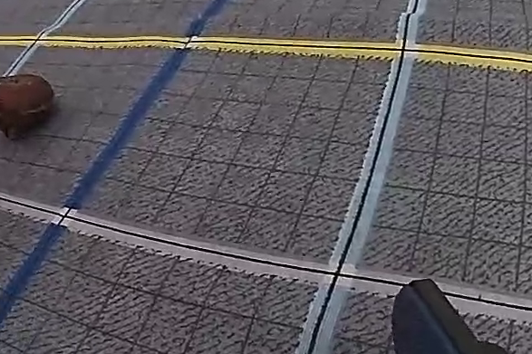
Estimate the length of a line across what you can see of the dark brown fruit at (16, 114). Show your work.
Actual span ≈ 2.9 cm
Edge pixels: (11, 75), (20, 136)
Apparent span = sqrt((20 - 11)^2 + (136 - 75)^2) = 62 px
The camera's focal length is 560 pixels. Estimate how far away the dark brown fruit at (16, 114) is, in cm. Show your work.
Depth = focal length * actual span / apparent span = 560 * 2.9 / 62 = 26.2 cm
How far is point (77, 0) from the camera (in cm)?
35.3
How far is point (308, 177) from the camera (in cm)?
18.9
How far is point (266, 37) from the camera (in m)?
0.259
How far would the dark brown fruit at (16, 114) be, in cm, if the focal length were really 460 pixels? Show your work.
Depth = focal length * actual span / apparent span = 460 * 2.9 / 62 = 21.5 cm
